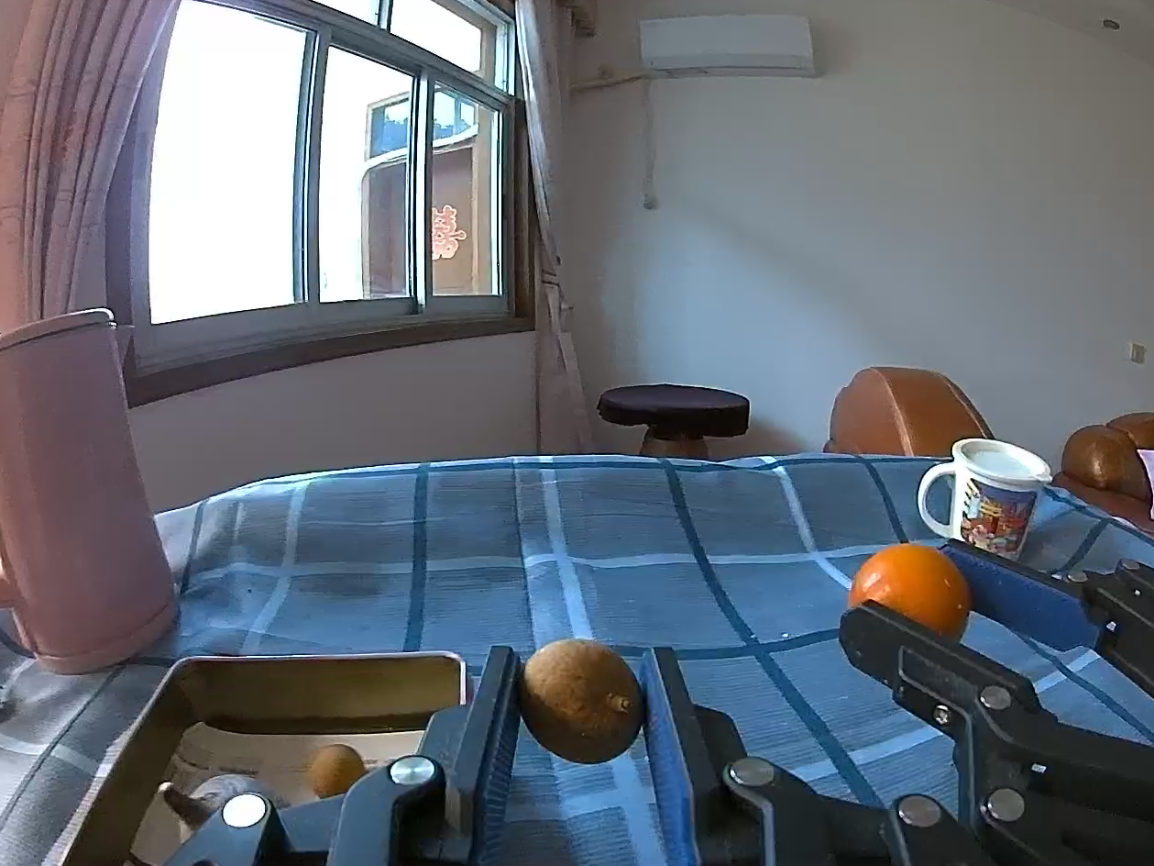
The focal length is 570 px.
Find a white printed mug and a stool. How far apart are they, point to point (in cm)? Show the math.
White printed mug: at (987, 510), depth ≈ 38.2 cm
Stool: at (673, 414), depth ≈ 212.0 cm
Offset across the image ≈ 39.3 cm
Depth offset = 212.0 - 38.2 = 173.8 cm
Straight-line distance = sqrt(offset across the image^2 + depth offset^2) = sqrt(39.3^2 + 173.8^2) = 178.2 cm
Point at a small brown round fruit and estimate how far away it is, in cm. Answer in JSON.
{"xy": [581, 700], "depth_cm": 10.5}
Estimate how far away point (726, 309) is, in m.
2.389
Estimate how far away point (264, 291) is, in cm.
122.3
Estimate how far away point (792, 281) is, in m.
2.223
